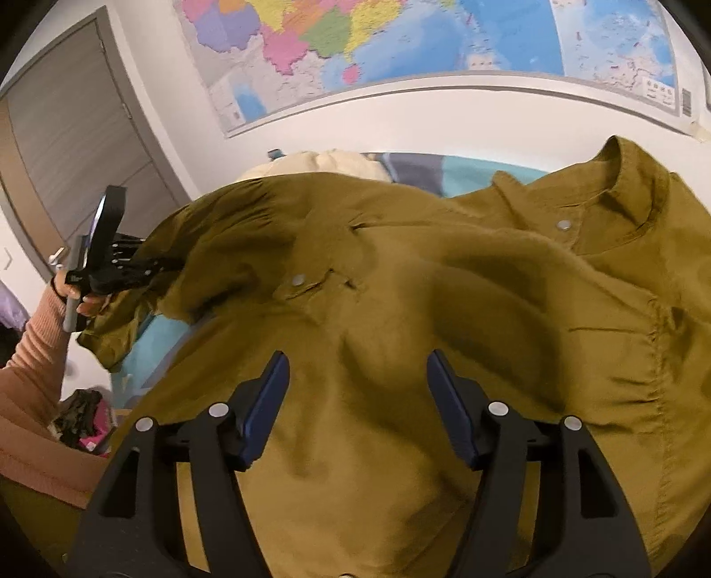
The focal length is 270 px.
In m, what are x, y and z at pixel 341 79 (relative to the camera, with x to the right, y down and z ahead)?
(-0.023, -0.315, 0.322)

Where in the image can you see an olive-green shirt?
(400, 289)

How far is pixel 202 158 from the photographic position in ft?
2.699

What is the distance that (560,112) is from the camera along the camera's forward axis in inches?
6.79

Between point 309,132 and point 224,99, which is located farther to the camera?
point 224,99

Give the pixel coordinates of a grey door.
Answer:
(67, 134)

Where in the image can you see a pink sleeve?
[36, 356]

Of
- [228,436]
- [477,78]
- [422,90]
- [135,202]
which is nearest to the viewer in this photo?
[228,436]

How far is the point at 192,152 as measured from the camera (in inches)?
33.36

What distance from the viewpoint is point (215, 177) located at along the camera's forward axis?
2.770ft

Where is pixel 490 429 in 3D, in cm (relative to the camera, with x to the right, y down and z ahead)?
(3.9, 4.1, 6.6)

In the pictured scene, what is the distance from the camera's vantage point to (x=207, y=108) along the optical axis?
590mm

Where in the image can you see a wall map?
[400,45]

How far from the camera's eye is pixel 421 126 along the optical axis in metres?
0.301

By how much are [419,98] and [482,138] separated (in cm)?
9.5

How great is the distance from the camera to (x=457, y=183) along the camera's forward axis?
286 mm

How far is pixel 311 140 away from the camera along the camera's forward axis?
451mm

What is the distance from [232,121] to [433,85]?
56.5 centimetres

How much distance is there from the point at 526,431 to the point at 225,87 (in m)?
0.790

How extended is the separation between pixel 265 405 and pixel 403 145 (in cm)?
35.9

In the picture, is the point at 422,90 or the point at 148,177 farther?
the point at 148,177
